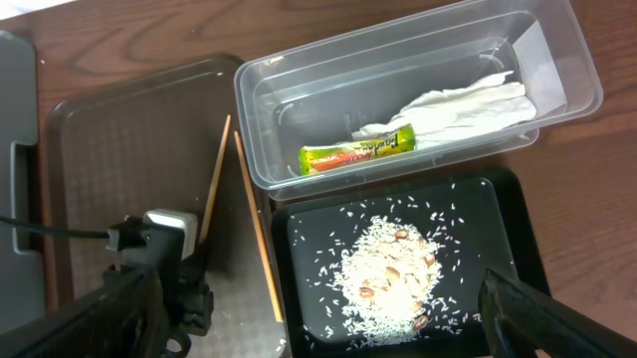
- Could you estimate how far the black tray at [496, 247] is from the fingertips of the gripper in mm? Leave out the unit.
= 335
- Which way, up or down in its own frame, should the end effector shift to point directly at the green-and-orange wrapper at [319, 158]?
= down
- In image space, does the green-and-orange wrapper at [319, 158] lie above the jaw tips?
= yes
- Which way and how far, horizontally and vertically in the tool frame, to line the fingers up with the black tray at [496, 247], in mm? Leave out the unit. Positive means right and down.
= (+200, +149)
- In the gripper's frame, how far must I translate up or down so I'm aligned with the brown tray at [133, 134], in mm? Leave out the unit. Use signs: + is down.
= +58
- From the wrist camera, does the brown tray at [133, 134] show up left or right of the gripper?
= left
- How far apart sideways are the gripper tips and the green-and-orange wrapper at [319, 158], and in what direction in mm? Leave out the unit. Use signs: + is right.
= +3
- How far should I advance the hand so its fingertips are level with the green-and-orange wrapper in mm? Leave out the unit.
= 275
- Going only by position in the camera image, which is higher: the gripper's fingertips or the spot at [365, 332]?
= the gripper's fingertips
